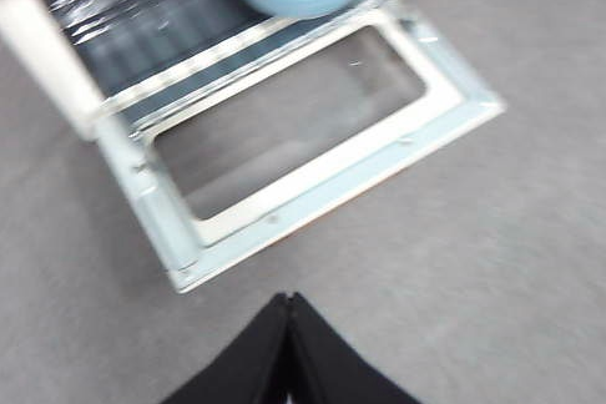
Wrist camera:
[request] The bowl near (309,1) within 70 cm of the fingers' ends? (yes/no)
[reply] yes
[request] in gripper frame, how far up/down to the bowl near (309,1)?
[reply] up by 5.9 cm
